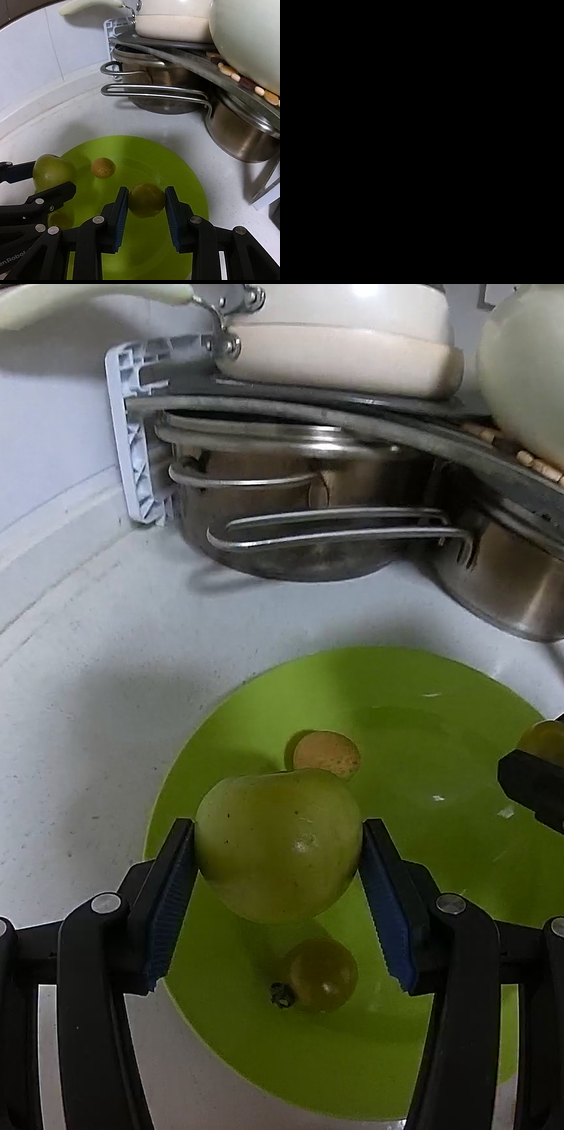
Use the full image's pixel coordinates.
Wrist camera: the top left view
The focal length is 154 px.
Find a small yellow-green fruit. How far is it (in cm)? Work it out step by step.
Location: (146, 200)
Opposite edges: (143, 183), (149, 217)
Apparent size = √((149 − 143)² + (217 − 183)²) = 35 px
Real size ≈ 2.6 cm
Depth = focal length × real size / apparent size = 154 × 2.6 / 35 = 11.4 cm
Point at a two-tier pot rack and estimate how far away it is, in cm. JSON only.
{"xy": [193, 60], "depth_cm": 14.3}
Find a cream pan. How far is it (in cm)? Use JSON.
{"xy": [169, 25], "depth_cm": 15.8}
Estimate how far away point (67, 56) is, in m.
0.267
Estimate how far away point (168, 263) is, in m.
0.122
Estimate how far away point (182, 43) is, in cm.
16.7
